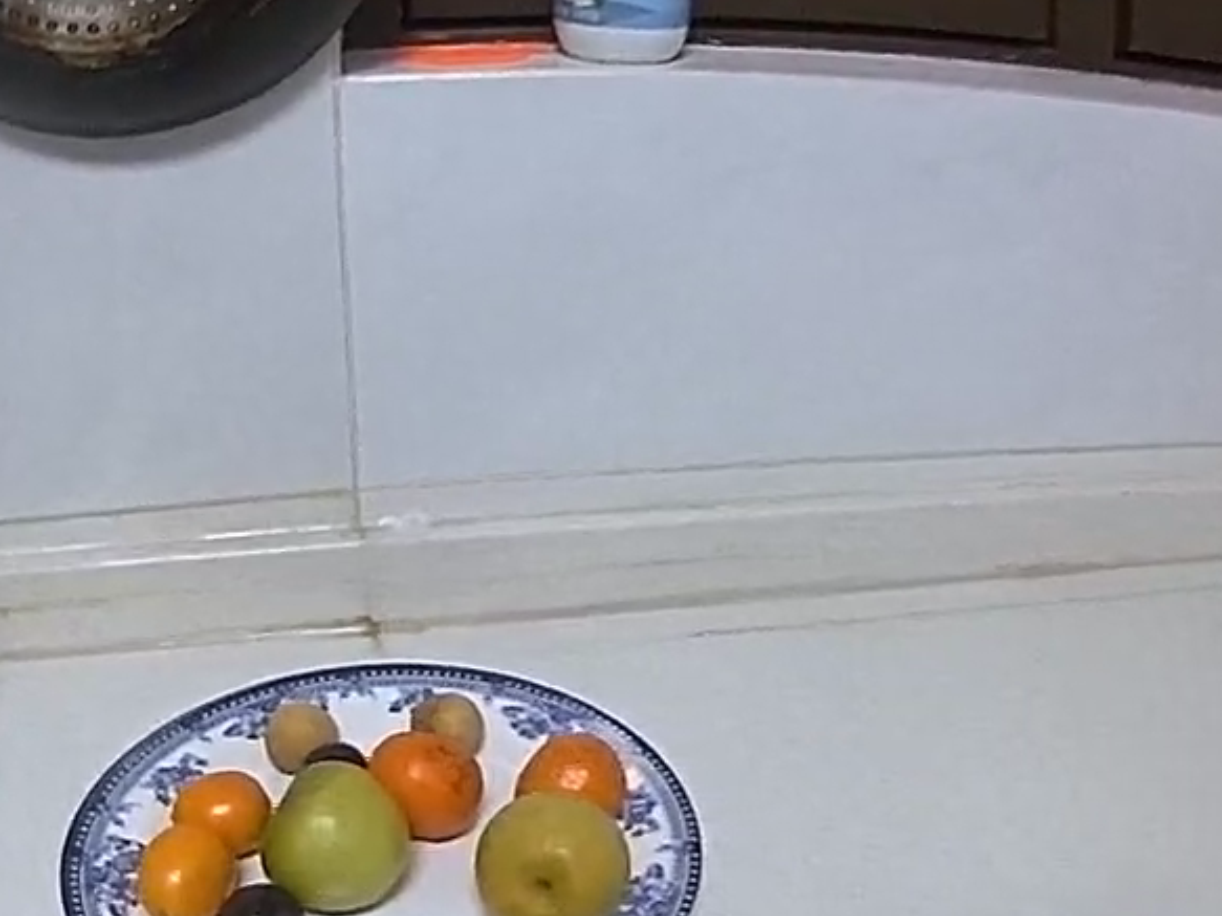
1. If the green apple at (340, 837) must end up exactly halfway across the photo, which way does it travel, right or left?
right
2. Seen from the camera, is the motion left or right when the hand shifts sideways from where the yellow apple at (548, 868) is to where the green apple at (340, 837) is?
left
